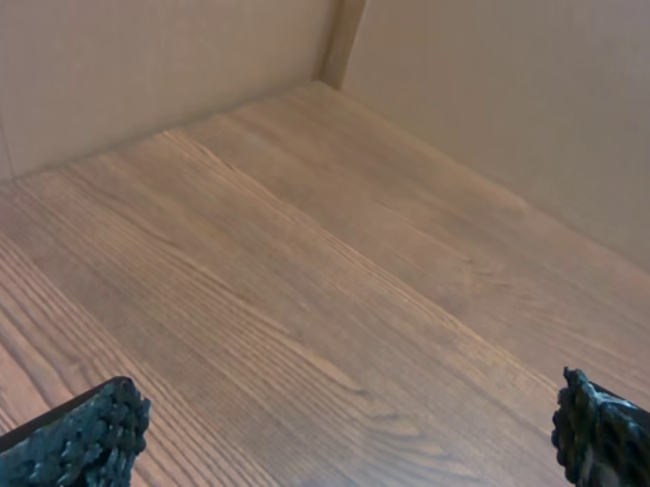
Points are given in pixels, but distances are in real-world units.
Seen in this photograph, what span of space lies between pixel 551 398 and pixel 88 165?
63.4 cm

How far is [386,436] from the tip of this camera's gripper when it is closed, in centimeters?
35.2

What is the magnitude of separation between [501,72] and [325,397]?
0.615 meters

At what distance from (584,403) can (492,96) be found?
77.6 centimetres

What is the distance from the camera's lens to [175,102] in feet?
2.225

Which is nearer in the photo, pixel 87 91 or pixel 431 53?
pixel 87 91

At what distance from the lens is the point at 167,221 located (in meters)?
0.544

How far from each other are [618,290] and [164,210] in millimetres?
680

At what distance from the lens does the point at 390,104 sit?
2.898 feet

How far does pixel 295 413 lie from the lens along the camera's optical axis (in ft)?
1.337

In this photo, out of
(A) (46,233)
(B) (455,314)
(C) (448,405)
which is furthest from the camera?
(B) (455,314)

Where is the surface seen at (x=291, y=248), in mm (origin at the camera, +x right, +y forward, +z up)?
(-41, 561, -6)

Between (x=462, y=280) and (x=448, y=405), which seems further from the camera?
(x=462, y=280)

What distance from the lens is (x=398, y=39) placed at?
32.05 inches

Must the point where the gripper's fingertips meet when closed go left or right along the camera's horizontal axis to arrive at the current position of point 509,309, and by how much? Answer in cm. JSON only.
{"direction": "right", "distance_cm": 24.3}

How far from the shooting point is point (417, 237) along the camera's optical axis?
638 mm

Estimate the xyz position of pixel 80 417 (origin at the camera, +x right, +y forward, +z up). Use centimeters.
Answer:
(-4.2, 7.9, -3.0)

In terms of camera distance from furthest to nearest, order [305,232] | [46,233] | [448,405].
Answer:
[305,232] → [46,233] → [448,405]

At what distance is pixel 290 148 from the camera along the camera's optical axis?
729mm

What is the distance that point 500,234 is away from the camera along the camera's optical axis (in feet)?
2.280

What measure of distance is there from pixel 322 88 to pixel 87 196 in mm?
542

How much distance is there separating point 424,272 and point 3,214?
0.495 meters

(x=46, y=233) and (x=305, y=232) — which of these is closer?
(x=46, y=233)

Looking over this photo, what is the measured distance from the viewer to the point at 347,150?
766mm

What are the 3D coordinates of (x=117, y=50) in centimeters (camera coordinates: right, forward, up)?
(-25.4, 55.5, 23.7)

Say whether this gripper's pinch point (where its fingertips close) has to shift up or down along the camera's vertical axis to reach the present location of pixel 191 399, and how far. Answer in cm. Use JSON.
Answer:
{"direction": "down", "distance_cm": 10.4}

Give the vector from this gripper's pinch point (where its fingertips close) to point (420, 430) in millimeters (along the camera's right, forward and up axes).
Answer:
(87, 326, -149)
